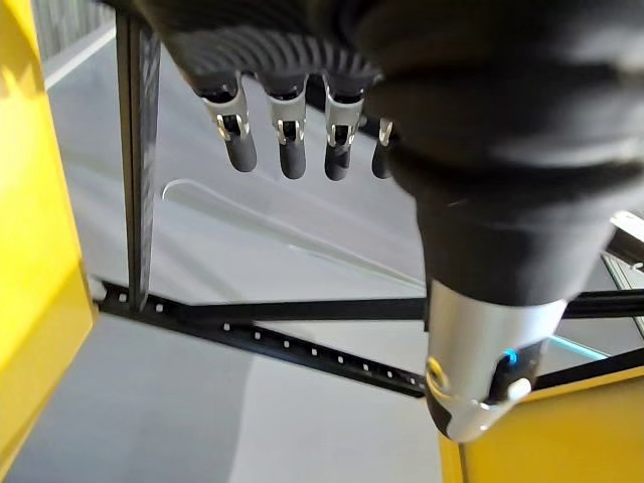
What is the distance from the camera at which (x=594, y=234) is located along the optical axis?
51 millimetres

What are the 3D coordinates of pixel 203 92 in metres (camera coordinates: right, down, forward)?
(-0.046, -0.058, 0.111)

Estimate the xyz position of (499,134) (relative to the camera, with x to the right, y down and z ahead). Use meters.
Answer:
(0.025, -0.017, 0.046)

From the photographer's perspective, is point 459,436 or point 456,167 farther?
point 459,436

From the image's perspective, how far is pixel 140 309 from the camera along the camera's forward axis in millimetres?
431

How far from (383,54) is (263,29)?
0.098 feet

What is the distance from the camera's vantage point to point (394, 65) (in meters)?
0.052

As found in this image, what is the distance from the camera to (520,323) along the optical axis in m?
0.061

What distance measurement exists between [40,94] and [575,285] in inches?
10.49

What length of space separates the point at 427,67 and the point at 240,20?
4.4 cm

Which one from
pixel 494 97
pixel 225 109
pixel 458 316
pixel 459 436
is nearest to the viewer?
pixel 494 97

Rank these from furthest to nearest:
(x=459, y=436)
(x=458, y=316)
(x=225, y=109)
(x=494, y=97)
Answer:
(x=225, y=109) → (x=459, y=436) → (x=458, y=316) → (x=494, y=97)

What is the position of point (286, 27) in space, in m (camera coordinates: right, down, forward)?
(-0.009, -0.047, 0.064)

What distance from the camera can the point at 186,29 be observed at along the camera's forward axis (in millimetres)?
67

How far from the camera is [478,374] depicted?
0.236ft

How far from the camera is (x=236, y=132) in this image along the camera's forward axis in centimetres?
15.4

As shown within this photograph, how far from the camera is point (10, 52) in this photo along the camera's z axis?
148mm

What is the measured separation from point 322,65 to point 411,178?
0.037 m

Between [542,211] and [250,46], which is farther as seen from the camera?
[250,46]

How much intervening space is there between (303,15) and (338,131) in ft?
0.332

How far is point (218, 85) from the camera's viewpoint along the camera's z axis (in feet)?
0.340
